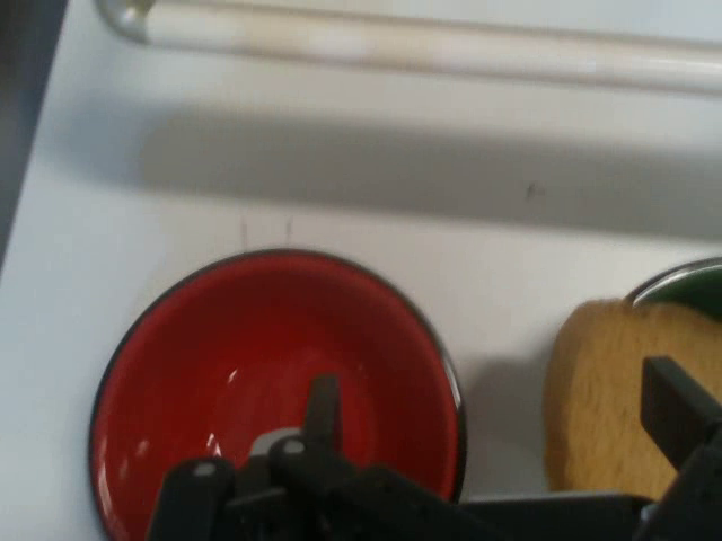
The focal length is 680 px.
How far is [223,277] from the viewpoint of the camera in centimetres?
30.9

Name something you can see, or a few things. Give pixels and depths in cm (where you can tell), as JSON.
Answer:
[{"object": "red bowl", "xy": [271, 383], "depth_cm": 33.9}, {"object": "brown bread slice", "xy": [604, 395]}]

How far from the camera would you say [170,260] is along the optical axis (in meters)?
0.357

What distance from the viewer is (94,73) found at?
1.249ft

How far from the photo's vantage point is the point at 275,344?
1.112 feet

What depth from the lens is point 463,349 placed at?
0.347 meters

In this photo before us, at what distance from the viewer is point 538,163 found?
0.368 meters

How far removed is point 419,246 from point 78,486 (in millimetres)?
206

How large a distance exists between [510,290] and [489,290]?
1.1 centimetres

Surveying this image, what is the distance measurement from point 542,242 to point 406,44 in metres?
0.147

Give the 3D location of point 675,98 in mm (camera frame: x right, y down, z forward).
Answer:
(171, -94, 376)

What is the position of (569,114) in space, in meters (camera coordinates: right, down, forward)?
(0.113, -0.085, 0.374)

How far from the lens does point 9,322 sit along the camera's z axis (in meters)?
0.351

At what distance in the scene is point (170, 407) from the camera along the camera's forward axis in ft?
1.068

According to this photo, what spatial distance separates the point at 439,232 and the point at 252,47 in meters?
0.145
